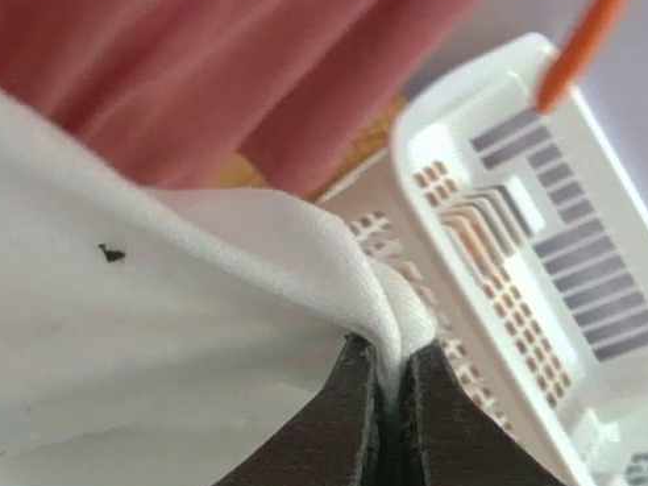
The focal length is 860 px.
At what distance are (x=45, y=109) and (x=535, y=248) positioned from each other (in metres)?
0.54

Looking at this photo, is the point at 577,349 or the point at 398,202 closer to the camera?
the point at 398,202

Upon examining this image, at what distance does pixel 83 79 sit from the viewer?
0.42 metres

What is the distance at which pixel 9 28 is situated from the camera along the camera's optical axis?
1.290ft

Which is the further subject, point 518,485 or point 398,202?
point 398,202

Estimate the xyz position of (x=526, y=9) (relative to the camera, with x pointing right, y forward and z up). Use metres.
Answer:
(0.187, 0.769, 0.214)

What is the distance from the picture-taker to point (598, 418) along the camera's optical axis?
789mm

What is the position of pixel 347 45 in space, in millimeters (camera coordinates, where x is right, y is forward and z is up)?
(12, 414, 96)

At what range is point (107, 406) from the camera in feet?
0.57

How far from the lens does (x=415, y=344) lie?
130mm

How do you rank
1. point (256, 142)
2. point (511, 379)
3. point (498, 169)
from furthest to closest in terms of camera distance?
point (498, 169), point (511, 379), point (256, 142)

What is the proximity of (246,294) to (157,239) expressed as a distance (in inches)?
0.79

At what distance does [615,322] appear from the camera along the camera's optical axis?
817mm

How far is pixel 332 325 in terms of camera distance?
0.480ft

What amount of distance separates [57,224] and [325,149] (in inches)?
11.53

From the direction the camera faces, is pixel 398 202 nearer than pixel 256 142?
No

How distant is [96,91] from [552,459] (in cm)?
35.5

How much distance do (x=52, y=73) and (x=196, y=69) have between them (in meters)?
0.07

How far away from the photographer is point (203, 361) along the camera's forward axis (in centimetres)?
16.5

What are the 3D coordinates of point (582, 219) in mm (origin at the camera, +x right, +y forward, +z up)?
(247, 794, 23)

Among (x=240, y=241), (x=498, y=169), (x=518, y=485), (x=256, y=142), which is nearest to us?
(x=518, y=485)

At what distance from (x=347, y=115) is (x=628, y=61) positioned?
1.317 ft

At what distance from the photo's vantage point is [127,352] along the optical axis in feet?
0.55
